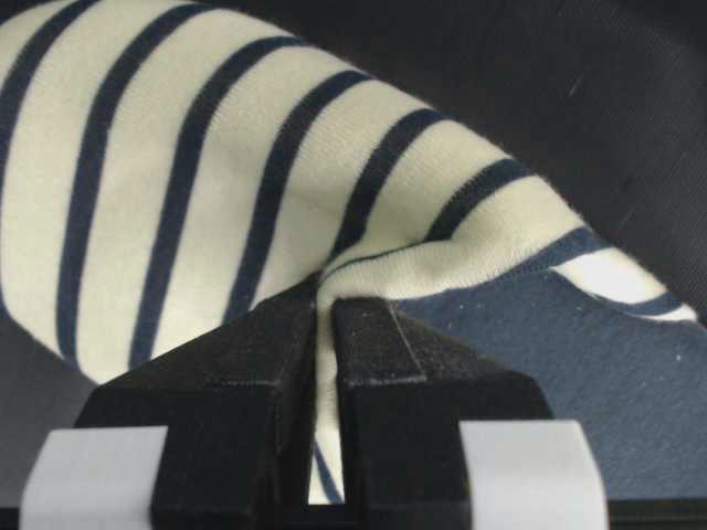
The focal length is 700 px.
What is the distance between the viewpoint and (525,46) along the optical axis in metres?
0.172

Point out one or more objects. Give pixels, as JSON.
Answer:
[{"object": "cream fabric", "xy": [221, 165]}]

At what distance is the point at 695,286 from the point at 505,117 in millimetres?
69

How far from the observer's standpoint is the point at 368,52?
0.175 m

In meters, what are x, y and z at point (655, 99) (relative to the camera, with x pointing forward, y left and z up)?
(0.172, -0.077, 0.040)

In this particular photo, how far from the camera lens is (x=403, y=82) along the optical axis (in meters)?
0.176

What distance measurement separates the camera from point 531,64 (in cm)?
17.3

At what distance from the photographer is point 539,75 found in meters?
0.173

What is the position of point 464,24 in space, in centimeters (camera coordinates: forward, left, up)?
(17.2, -3.0, 5.8)

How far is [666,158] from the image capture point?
0.574 ft

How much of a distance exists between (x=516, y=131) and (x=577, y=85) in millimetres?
18

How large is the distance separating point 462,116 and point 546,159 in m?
0.024

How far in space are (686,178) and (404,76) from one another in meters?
0.075

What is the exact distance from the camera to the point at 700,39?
169 mm

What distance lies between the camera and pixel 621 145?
0.175 m
